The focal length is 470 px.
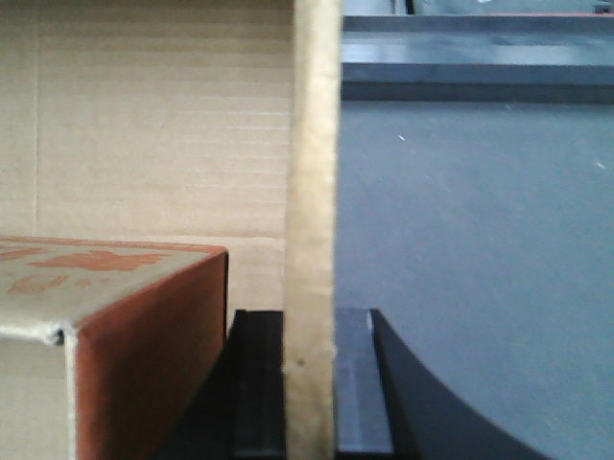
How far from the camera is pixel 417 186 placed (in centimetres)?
62.5

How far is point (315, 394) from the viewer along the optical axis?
0.231ft

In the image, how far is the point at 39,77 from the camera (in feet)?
0.845

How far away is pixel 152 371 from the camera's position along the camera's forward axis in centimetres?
14.0

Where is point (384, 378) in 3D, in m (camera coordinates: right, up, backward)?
(0.014, -0.029, -0.084)

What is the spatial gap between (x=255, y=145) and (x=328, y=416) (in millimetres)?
196

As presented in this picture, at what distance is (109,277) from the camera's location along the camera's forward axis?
145mm

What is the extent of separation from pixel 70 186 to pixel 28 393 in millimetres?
106

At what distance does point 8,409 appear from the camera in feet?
0.758

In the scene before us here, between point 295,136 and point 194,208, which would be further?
point 194,208

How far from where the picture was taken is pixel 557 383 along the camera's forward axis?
1.594ft

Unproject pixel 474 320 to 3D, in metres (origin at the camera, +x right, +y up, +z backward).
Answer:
(0.186, -0.119, -0.530)

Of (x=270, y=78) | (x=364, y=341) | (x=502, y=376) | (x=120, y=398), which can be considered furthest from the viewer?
(x=502, y=376)

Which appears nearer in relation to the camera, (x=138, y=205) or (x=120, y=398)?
(x=120, y=398)

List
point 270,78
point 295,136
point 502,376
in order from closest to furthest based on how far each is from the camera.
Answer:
point 295,136 → point 270,78 → point 502,376

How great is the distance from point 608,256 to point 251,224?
482 millimetres

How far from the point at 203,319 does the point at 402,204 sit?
0.456 m

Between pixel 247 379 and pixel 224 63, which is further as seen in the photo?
pixel 224 63

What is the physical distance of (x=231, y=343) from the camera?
98 mm

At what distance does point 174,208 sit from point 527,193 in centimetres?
51.1

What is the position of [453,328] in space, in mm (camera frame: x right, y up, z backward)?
(163, -127, -529)

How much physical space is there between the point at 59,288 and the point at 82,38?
176mm

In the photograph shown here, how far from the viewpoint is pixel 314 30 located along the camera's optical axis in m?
0.073
